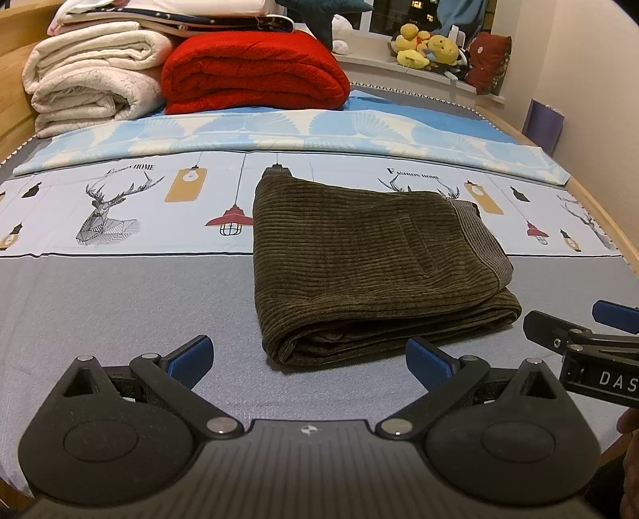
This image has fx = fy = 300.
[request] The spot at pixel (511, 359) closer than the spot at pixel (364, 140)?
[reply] yes
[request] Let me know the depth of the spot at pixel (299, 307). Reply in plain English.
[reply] The depth of the spot at pixel (299, 307) is 26.5 centimeters.
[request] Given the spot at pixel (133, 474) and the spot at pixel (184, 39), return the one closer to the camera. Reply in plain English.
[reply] In this photo, of the spot at pixel (133, 474) and the spot at pixel (184, 39), the one closer to the camera is the spot at pixel (133, 474).
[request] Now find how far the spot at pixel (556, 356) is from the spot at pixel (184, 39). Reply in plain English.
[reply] In the real scene, the spot at pixel (184, 39) and the spot at pixel (556, 356) are separated by 123.2 centimeters, point to point.
